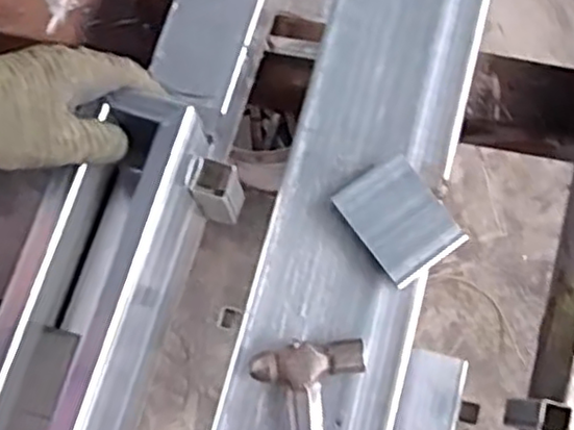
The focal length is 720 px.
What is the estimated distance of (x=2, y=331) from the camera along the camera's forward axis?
50.9 cm

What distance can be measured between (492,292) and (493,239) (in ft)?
0.32

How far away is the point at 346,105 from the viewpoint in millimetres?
675

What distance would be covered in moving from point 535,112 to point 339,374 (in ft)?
1.14

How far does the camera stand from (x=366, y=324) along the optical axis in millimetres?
623

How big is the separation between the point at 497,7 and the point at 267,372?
106.2 cm

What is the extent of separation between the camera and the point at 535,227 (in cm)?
135.9

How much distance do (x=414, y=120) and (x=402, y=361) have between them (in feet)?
0.73

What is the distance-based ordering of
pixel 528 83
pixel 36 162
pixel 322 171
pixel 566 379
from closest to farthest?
pixel 36 162 → pixel 566 379 → pixel 322 171 → pixel 528 83

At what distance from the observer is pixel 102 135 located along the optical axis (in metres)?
0.51

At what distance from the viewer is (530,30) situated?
4.536ft

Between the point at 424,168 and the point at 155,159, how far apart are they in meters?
0.25

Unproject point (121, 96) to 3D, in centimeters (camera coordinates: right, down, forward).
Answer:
(-12.3, -8.9, 54.4)

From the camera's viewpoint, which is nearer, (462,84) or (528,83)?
(462,84)

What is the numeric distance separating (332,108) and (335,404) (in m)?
0.27

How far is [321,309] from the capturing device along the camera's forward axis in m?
0.63

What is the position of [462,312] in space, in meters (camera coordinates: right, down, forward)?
(0.325, 0.182, 1.315)

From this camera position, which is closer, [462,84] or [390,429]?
[390,429]

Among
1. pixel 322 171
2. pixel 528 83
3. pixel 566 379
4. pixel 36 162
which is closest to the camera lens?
pixel 36 162

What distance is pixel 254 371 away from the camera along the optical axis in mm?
598

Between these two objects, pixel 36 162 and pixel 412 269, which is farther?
pixel 412 269

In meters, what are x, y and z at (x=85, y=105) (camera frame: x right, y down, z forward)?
(-0.146, -0.080, 0.532)

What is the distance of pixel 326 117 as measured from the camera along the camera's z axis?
670 mm
